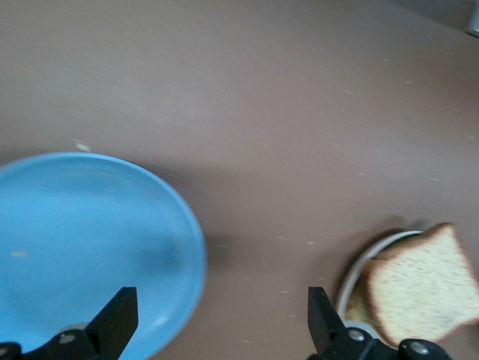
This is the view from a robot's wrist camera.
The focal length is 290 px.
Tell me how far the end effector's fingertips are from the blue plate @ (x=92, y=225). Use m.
About 0.152 metres
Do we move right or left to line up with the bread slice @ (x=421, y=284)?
Right
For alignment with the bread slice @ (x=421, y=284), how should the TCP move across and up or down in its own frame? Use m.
Right: 0.211 metres / down: 0.065 metres
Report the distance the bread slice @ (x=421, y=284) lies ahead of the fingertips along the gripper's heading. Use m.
About 0.153 metres
